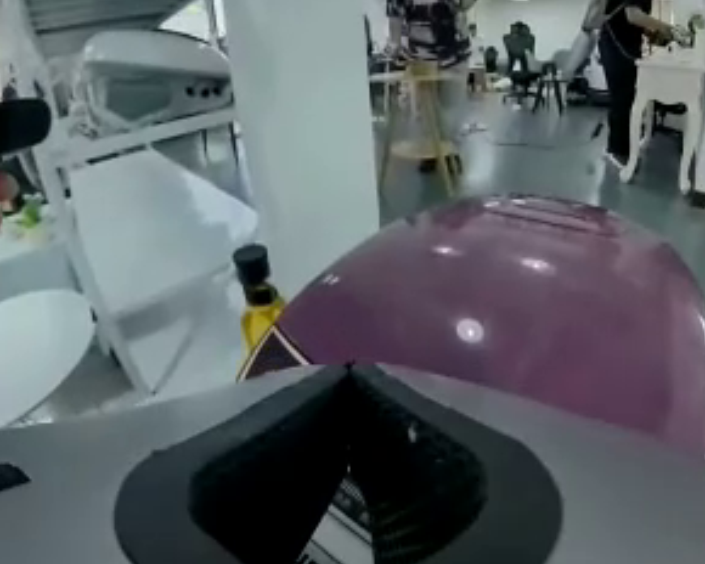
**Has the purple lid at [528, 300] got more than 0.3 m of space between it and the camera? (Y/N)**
N.

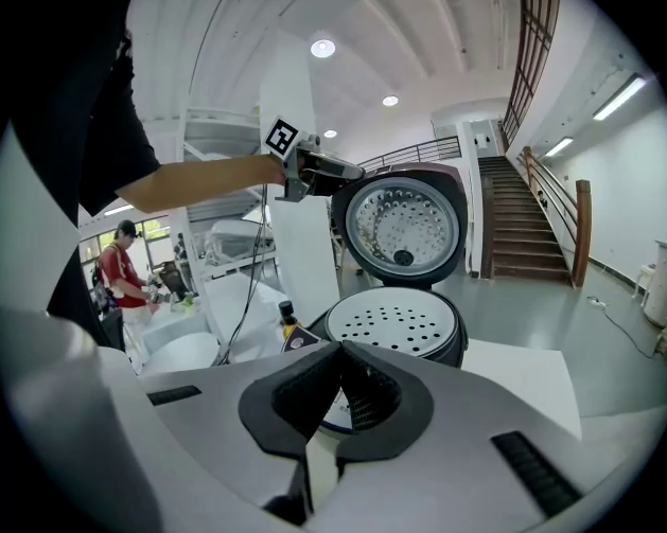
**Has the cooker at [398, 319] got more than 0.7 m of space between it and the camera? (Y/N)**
N.

